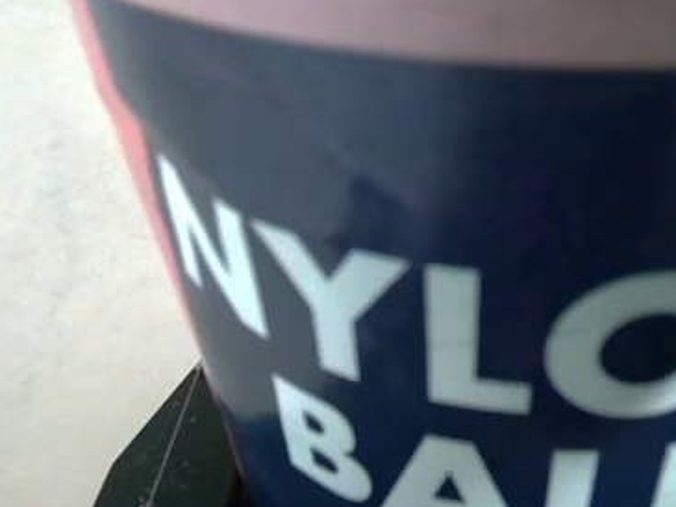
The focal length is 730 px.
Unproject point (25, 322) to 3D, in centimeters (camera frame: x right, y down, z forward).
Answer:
(-5.6, 1.2, 13.8)

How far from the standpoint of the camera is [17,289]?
0.14 m

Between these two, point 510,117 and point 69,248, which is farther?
point 69,248

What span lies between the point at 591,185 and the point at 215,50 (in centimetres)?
2.4

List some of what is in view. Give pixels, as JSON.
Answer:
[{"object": "tube", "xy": [539, 254]}]

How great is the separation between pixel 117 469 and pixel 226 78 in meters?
0.04

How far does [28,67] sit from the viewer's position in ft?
0.50

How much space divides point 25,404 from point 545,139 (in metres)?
0.12

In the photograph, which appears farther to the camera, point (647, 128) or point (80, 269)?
point (80, 269)

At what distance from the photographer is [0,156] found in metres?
0.15

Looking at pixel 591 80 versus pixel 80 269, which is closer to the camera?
pixel 591 80

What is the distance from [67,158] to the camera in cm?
14.5

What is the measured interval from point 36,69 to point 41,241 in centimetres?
3.6

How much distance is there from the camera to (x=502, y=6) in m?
0.04

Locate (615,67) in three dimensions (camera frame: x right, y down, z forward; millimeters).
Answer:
(15, -10, 37)

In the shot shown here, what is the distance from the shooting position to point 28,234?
14.2cm

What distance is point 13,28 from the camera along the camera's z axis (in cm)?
15.4

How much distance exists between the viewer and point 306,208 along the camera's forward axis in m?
0.05
